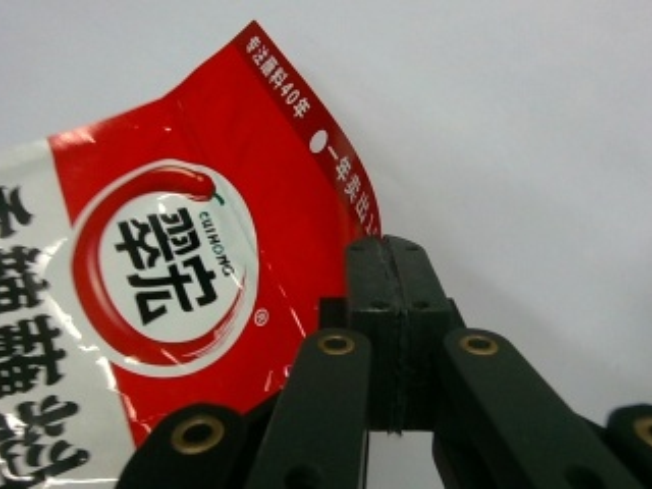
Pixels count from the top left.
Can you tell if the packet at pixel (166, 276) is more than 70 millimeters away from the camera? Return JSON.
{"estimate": true}
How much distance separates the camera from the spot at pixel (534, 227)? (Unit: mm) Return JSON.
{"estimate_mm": 169}
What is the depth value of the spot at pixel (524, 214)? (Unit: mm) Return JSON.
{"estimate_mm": 172}
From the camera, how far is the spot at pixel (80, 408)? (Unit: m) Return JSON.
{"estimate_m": 0.125}
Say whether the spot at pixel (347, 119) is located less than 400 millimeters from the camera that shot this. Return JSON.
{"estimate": true}
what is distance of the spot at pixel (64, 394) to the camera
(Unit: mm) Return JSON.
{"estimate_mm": 126}
